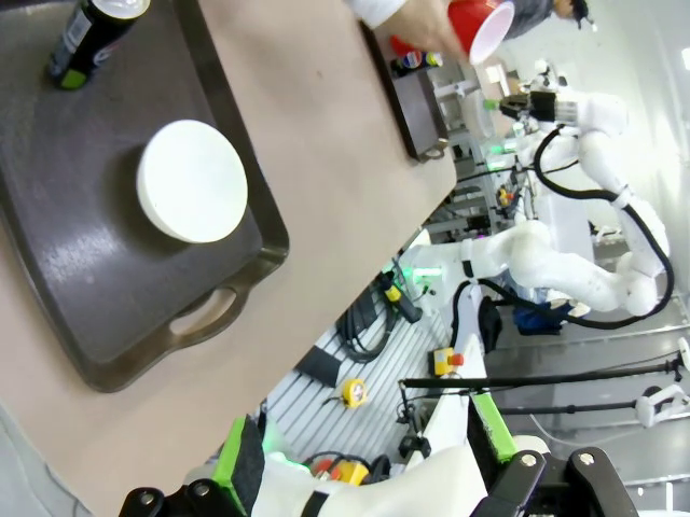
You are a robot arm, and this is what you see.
Which one is more in the foreground, the surface at column 194, row 464 or the surface at column 325, row 420? The surface at column 194, row 464.
What depth does the camera see the surface at column 99, row 141 at? 11.5 in.
At what distance from the camera does the surface at column 101, row 413 appear? 10.6 in.
How much farther into the scene does the surface at column 665, row 347 lie than the surface at column 72, row 396? 112.1 in.
